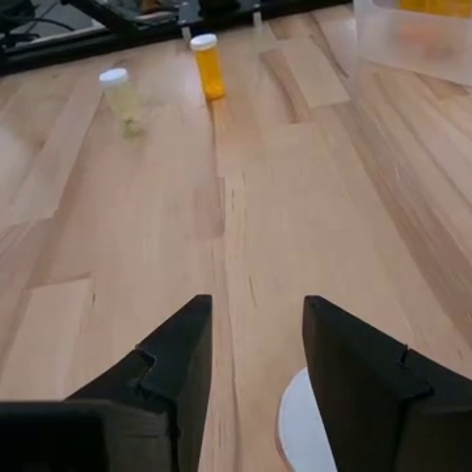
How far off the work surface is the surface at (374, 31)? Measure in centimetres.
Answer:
around 3.3 cm
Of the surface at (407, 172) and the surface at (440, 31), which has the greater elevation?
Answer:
the surface at (440, 31)
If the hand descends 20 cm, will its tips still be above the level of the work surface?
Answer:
nope
